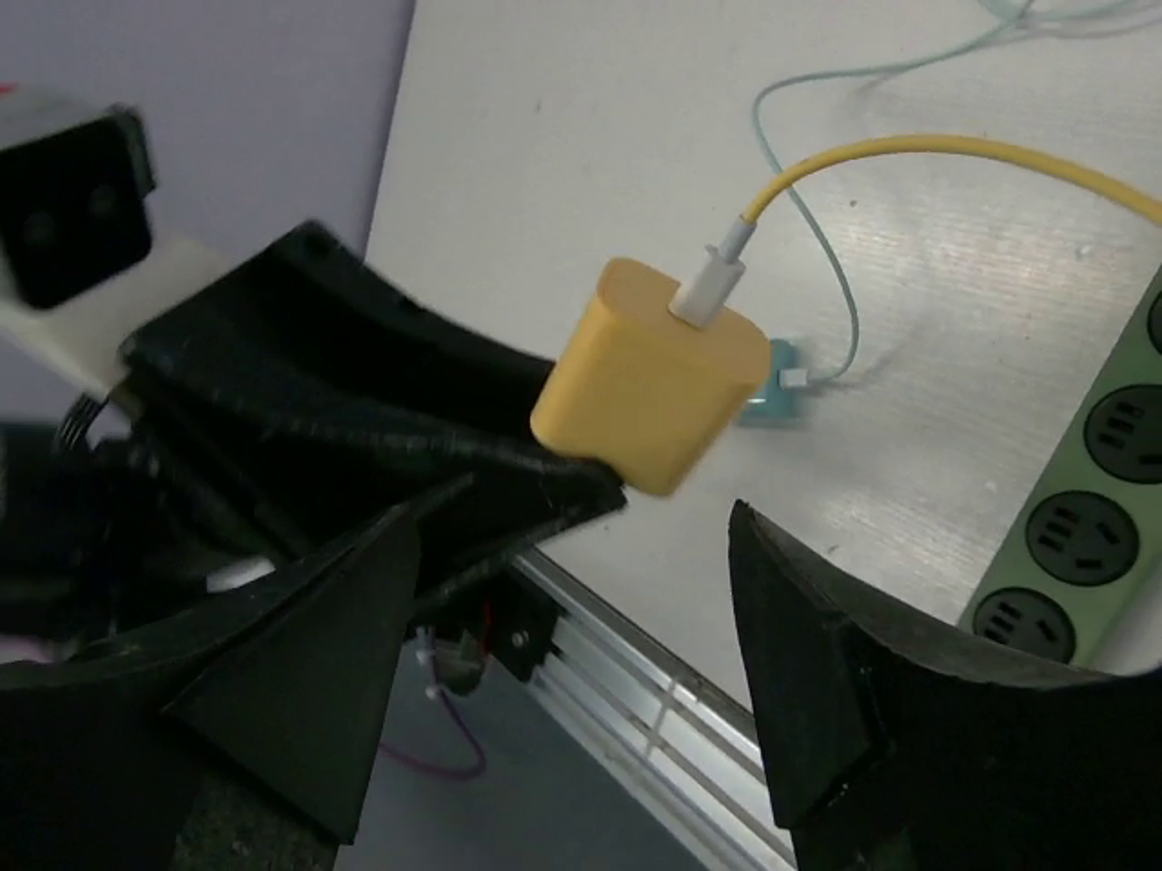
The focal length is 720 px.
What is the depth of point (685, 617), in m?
0.439
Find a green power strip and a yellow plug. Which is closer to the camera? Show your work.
Green power strip: pixel (1079, 552), depth ≈ 27.1 cm
Yellow plug: pixel (643, 389), depth ≈ 15.7 cm
Compare the depths: 15.7 < 27.1
Closer: yellow plug
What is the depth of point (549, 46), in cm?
53.2
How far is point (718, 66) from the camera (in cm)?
42.5
